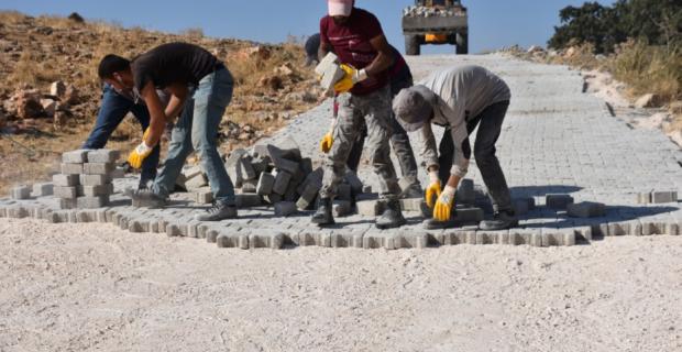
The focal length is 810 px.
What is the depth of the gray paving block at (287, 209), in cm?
646.5
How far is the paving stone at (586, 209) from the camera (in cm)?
583.6
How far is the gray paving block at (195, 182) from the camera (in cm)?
754.5
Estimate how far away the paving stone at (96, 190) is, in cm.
702.7
